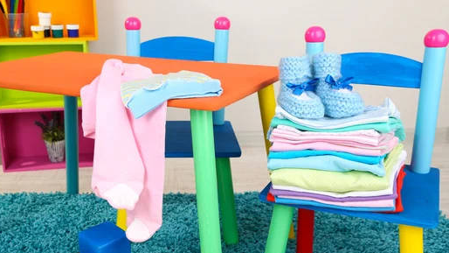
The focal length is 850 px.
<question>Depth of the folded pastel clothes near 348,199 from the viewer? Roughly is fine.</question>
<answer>1.4 metres</answer>
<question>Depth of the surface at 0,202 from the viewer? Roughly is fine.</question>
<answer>2.1 metres</answer>
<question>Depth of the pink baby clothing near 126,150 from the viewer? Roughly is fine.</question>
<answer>1.4 metres</answer>
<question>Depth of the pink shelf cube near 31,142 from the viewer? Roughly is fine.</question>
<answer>2.5 metres</answer>
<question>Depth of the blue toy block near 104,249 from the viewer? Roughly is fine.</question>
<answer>1.5 metres</answer>
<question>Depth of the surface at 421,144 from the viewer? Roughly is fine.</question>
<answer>1.5 metres</answer>
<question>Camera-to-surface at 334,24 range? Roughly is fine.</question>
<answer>2.5 metres</answer>
